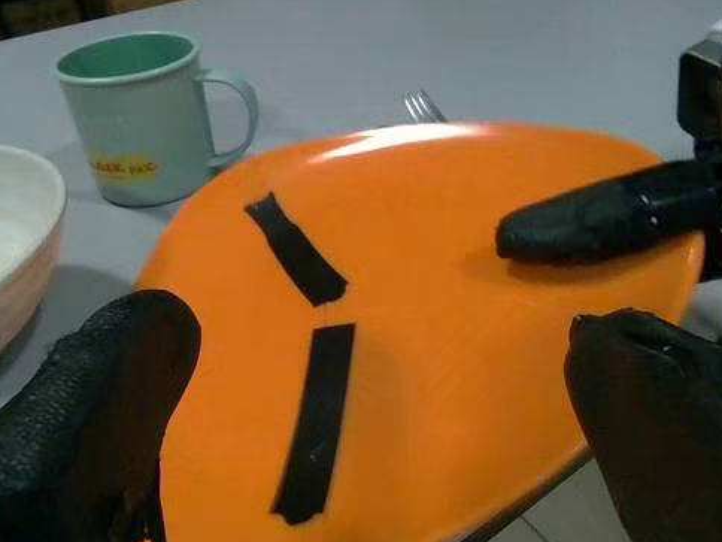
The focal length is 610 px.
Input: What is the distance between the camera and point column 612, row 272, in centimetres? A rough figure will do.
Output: I'd estimate 21 centimetres.
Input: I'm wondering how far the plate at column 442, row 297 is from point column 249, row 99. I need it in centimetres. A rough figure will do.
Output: roughly 18 centimetres
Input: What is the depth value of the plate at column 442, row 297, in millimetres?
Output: The depth is 240 millimetres.
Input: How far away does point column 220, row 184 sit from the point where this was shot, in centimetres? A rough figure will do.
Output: Close to 30 centimetres.
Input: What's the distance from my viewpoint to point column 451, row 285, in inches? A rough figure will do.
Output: 10 inches, roughly.
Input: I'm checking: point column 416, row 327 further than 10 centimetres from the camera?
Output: yep
